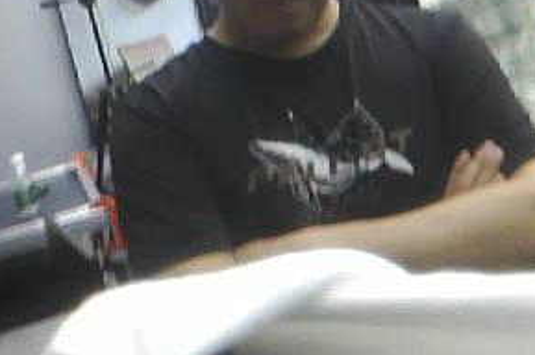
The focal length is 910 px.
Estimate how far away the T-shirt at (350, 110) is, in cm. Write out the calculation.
Physical span ≈ 41.8 cm
Opposite edges: (113, 168), (502, 74)
Apparent span = √((502 - 113)² + (168 - 74)²) = 400 px
Distance from the camera = focal length × physical span / apparent span = 910 × 41.8 / 400 = 95.1 cm
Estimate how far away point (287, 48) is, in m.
0.935
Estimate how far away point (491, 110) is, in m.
0.943
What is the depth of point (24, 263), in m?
2.565
